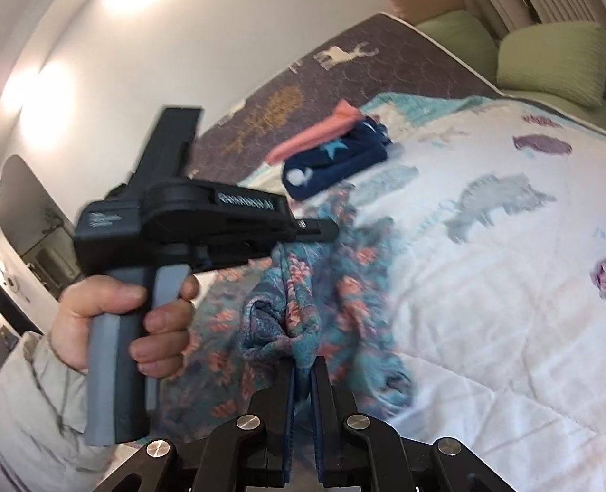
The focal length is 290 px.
Compute the depth of the floral garment seen at (364, 265) in camera coordinates. No need to be exact. Answer in a sentence.
Answer:
Measured from the camera, the floral garment seen at (364, 265) is 21cm away.
Say whether the spot at pixel (545, 283) is located less than 9.9cm from the camera that shot this.
Answer:
no
Need depth of the spot at pixel (265, 117) from the camera. No need to be exact. Answer in a sentence.
Answer:
From where the picture was taken, the spot at pixel (265, 117) is about 117cm away.
How much is the distance from the floral garment seen at (364, 265) to the spot at pixel (283, 76)? No need to be exact. Answer in a sentence.
Answer:
A string stretched from the floral garment seen at (364, 265) to the spot at pixel (283, 76) would measure 127cm.
Determine the distance from the spot at pixel (94, 100) to the spot at pixel (545, 283). No need to be exact. Answer in a sentence.
Answer:
The straight-line distance between the spot at pixel (94, 100) and the spot at pixel (545, 283) is 204cm.
Calculate the distance from the spot at pixel (369, 61) to the spot at pixel (364, 400). No need to be exact. Answer in a sentence.
Answer:
The Euclidean distance from the spot at pixel (369, 61) to the spot at pixel (364, 400) measures 120cm.
Judging from the image, how far is the spot at pixel (389, 66) from the spot at pixel (265, 117)? No need to be exact. Answer in a sentence.
Answer:
The spot at pixel (389, 66) and the spot at pixel (265, 117) are 55cm apart.
which one closer to camera, the spot at pixel (369, 61) or the spot at pixel (94, 100)? Answer in a sentence.
Answer:
From the camera's viewpoint, the closer of the spot at pixel (369, 61) and the spot at pixel (94, 100) is the spot at pixel (369, 61).
